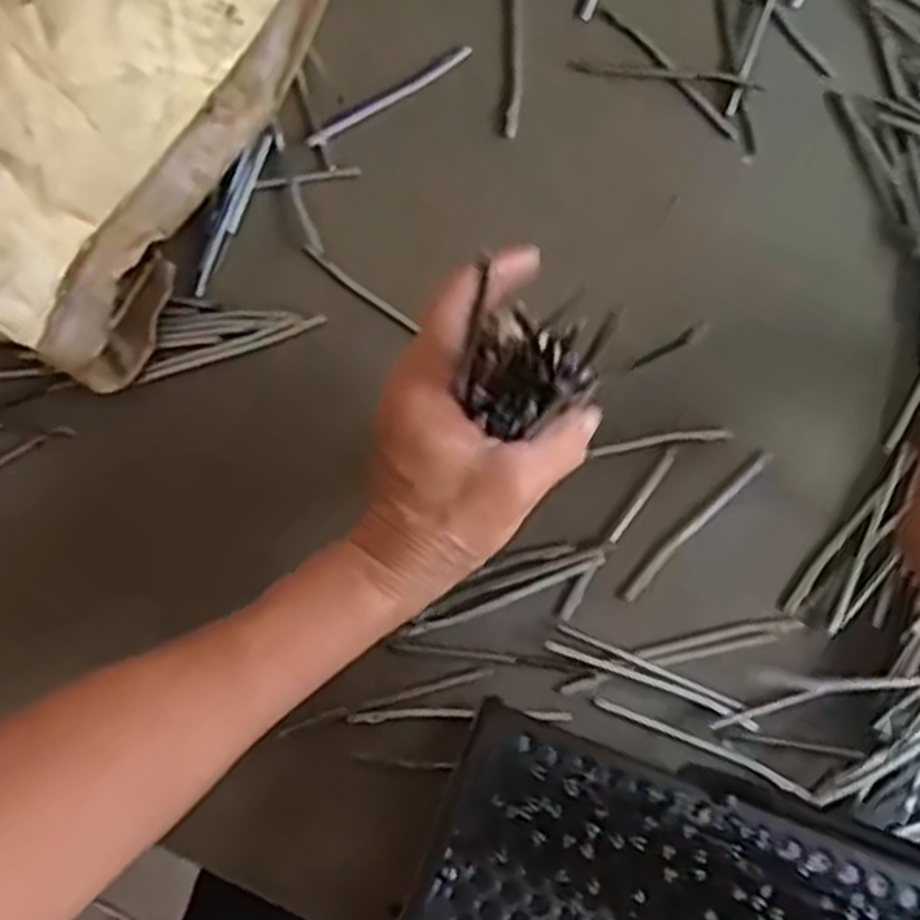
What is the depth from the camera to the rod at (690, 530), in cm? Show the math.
Edge pixels: (764, 451), (619, 598)
True size across the view ≈ 10.3 cm
Apparent size = √((764 − 619)² + (598 − 451)²) = 206 px
Focal length ≈ 980 px
Distance = focal length × true size / apparent size = 980 × 10.3 / 206 = 49.0 cm
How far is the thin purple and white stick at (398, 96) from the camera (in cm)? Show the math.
Edge pixels: (306, 144), (472, 49)
True size across the view ≈ 10.7 cm
Apparent size = √((472 − 306)² + (144 − 49)²) = 191 px
Distance = focal length × true size / apparent size = 980 × 10.7 / 191 = 54.9 cm
